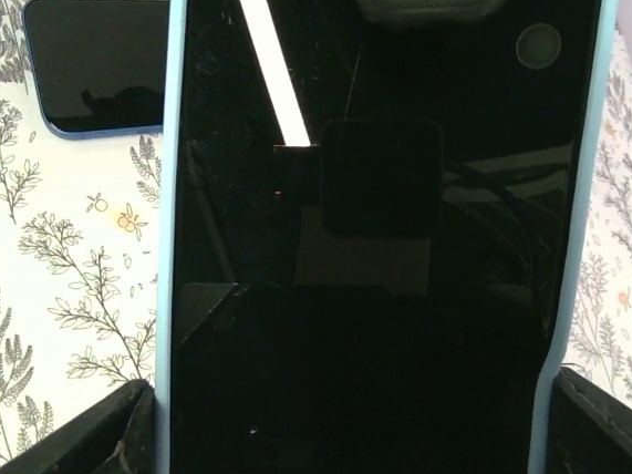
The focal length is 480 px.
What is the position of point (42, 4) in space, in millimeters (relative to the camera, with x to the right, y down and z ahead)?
(-132, -112, 233)

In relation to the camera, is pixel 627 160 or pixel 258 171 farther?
pixel 627 160

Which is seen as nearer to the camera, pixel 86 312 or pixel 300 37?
pixel 300 37

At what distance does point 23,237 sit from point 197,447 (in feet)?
0.573

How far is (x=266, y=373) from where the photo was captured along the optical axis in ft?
0.285

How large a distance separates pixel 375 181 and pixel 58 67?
0.696 ft

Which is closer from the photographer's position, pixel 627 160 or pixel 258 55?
pixel 258 55

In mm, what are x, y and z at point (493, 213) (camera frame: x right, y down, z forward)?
(31, -4, 82)

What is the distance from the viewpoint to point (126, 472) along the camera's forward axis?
0.265 ft

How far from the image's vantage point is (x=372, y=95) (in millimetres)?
82

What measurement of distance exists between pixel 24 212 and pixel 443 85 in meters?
0.209

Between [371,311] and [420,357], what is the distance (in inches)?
0.48

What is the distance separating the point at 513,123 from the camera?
8.0cm

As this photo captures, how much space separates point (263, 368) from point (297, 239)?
2.4cm

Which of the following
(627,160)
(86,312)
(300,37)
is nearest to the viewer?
(300,37)

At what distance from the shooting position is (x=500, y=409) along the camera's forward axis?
0.085 m

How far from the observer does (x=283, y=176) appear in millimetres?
83

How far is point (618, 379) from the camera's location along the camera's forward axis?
1.185ft

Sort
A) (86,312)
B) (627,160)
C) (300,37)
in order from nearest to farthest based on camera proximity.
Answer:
(300,37) < (86,312) < (627,160)

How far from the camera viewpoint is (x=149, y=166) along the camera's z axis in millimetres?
247

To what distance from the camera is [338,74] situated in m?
0.081

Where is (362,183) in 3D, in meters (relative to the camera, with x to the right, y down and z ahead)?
(0.008, -0.009, 0.083)

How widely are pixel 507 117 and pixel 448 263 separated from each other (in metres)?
0.027
